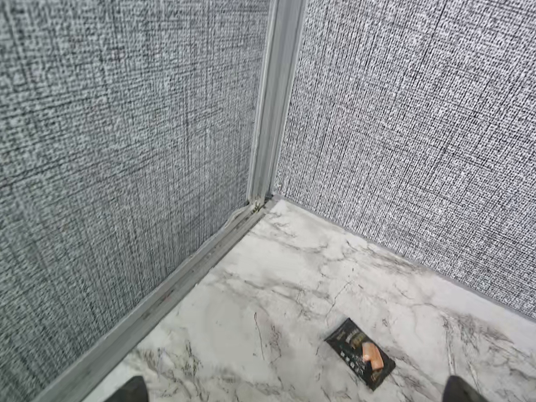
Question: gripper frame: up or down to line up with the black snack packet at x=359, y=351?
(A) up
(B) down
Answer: B

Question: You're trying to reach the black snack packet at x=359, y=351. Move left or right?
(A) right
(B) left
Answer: A

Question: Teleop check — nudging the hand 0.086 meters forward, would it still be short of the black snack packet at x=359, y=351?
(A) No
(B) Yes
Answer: B

